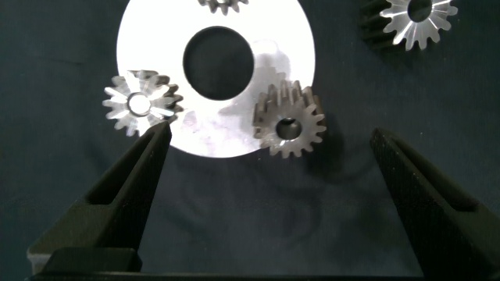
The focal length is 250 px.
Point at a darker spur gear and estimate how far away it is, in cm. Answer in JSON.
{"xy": [290, 123], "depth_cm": 15.7}
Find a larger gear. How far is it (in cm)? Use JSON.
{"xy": [139, 103], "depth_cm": 15.3}
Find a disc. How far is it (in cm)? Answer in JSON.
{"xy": [156, 47], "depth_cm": 17.2}
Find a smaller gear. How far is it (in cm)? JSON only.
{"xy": [418, 19], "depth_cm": 15.9}
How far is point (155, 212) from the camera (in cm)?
21.3
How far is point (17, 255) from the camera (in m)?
0.215
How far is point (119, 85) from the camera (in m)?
0.150
